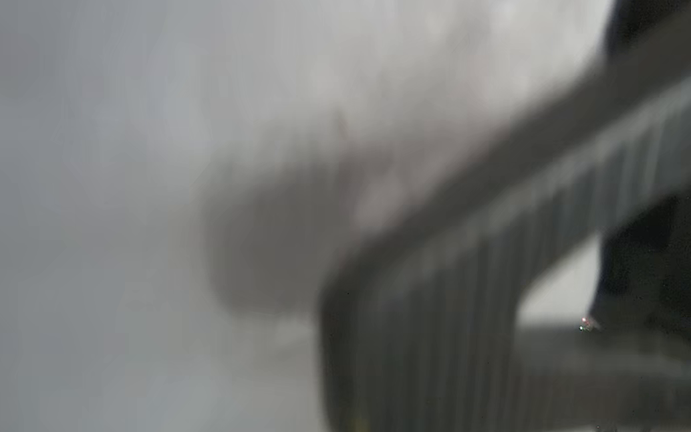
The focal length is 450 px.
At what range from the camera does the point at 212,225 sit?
0.034 m

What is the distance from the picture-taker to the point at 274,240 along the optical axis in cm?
3.5

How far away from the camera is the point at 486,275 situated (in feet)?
0.114

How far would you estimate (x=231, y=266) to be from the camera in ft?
0.115

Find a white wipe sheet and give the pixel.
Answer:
(177, 101)

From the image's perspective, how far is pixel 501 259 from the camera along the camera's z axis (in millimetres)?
34

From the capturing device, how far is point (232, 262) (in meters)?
0.035

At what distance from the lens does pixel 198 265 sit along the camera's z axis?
0.035 meters

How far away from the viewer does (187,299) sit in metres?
0.036

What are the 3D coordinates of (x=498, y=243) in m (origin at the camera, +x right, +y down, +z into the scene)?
(0.012, 0.002, 0.034)

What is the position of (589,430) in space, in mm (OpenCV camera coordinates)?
(27, 22, 47)
